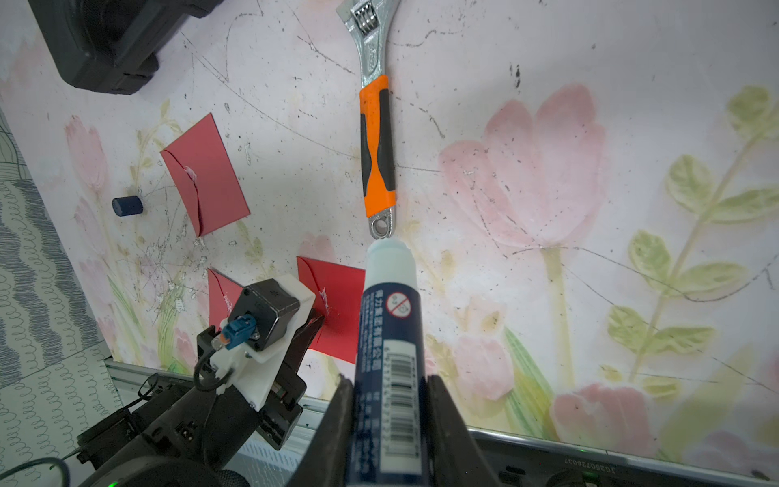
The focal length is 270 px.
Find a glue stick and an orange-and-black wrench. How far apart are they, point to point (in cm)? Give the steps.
Glue stick: at (388, 447), depth: about 6.7 cm
Orange-and-black wrench: at (366, 16), depth: about 19.7 cm
Offset across the image: about 19.8 cm
Depth offset = 19.7 - 6.7 = 13.0 cm
Straight-line distance = sqrt(offset across the image^2 + depth offset^2) = sqrt(19.8^2 + 13.0^2) = 23.7 cm
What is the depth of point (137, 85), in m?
0.32
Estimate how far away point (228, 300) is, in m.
0.37
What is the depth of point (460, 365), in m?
0.25
